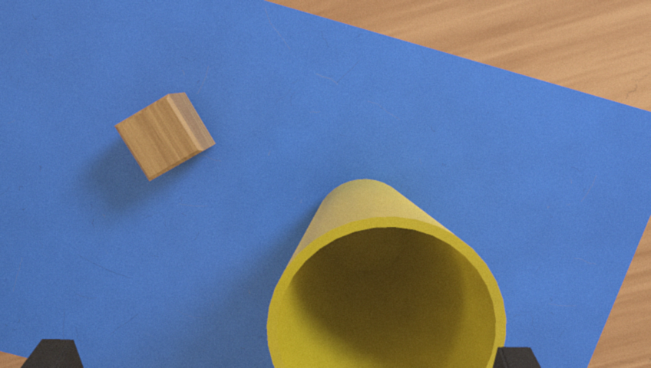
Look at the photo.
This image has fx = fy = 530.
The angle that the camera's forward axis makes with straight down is 11 deg.
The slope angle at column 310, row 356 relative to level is 84 deg.
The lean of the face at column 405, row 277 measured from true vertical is 6 deg.
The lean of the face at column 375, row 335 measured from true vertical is 6 deg.
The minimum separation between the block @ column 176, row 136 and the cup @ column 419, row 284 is 5.6 centimeters.
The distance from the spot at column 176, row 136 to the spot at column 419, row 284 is 12.1 centimeters.
